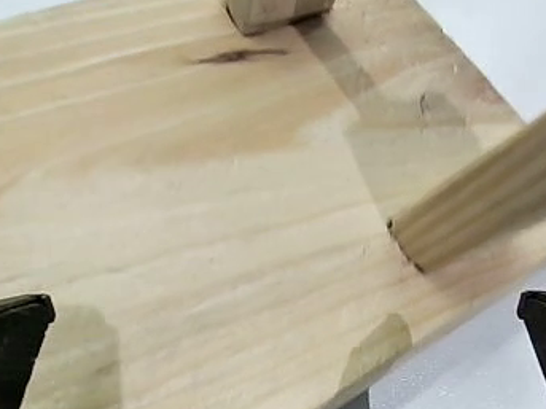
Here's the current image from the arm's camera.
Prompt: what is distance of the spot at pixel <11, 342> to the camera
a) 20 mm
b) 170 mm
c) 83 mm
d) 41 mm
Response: c

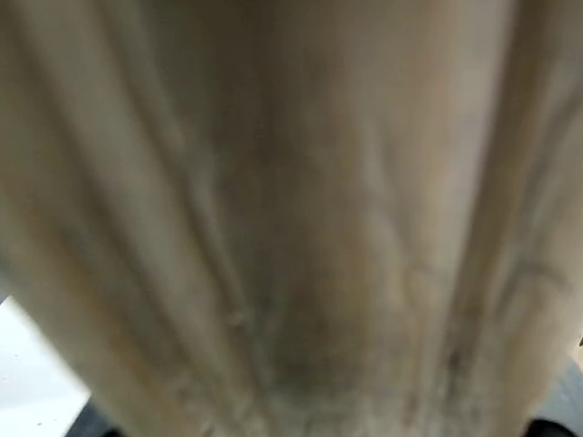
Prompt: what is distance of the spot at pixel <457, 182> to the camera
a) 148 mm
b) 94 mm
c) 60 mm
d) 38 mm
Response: c

